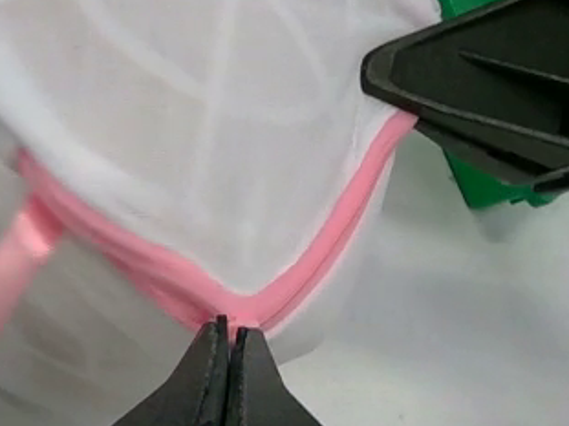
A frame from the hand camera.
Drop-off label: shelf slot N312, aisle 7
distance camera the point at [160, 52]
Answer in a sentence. It's roughly 18.0 cm from the lens.
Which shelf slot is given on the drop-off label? Slot N312
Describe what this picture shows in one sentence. Dark gripper tips are at a piece of thin white material with pink trim, with a green object partly visible at the upper right on a pale surface.
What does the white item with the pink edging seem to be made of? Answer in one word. Fabric
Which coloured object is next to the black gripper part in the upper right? A green object
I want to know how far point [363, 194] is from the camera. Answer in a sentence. Its depth is about 19.8 cm.
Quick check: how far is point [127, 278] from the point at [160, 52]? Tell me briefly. Straight line: 5.9 cm.
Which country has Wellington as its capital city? New Zealand
